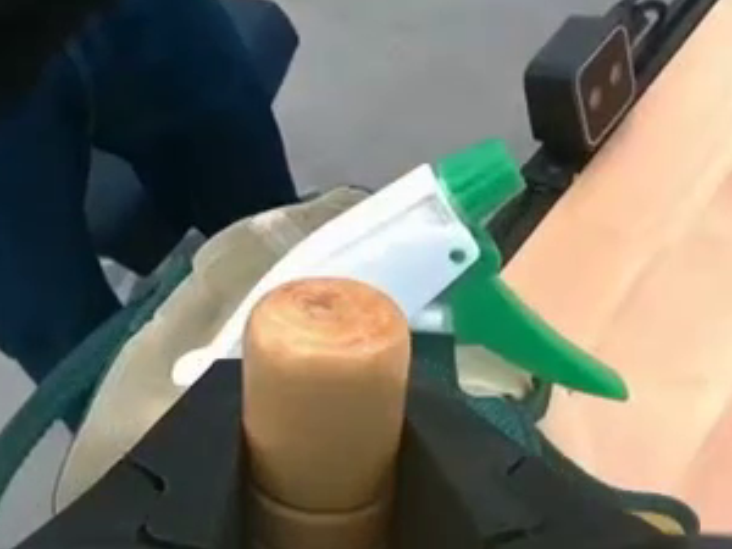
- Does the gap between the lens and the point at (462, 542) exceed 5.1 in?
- No
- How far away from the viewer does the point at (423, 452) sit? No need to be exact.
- About 3 in from the camera.
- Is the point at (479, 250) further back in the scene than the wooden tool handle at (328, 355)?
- Yes
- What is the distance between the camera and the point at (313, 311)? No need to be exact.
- I'd estimate 3 in.
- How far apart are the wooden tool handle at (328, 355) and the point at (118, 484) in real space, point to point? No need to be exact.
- Around 1 in.
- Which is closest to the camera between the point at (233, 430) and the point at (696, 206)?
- It looks like the point at (233, 430) is nearer.
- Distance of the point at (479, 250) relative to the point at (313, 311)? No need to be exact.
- About 4 in, straight-line.
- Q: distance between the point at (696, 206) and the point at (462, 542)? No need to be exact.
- I'd say 13 in.
